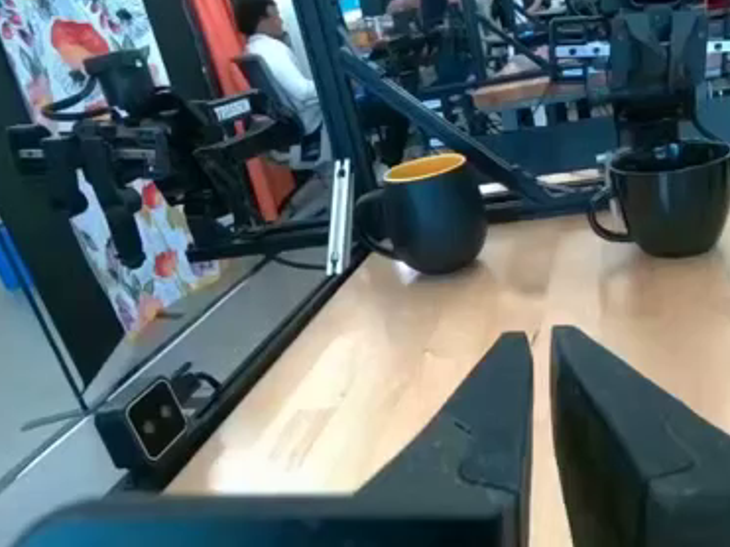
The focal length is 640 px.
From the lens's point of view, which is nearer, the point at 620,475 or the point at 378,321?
the point at 620,475

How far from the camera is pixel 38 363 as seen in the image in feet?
10.284

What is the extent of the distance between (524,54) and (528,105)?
1.477 feet

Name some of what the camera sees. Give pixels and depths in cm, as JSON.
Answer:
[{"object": "table", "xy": [707, 378], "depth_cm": 38.0}]

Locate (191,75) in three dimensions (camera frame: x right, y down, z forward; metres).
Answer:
(-0.964, -1.128, 3.821)

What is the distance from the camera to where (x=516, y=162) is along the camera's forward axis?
196.5 cm

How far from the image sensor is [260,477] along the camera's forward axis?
429mm

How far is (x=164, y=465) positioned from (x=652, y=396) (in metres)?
0.436

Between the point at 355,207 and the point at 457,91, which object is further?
the point at 457,91

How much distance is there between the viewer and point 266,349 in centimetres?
60.1

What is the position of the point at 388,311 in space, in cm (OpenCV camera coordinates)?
(2.4, 3.6, 61.3)

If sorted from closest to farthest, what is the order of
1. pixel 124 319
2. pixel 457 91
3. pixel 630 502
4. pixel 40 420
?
pixel 630 502 → pixel 457 91 → pixel 40 420 → pixel 124 319

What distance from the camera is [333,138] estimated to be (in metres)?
0.804

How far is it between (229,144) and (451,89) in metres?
1.407

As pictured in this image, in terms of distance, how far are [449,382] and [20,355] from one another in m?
3.249

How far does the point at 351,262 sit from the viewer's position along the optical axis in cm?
77.3

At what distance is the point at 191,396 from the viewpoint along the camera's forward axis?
535 millimetres

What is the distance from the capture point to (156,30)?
3579mm
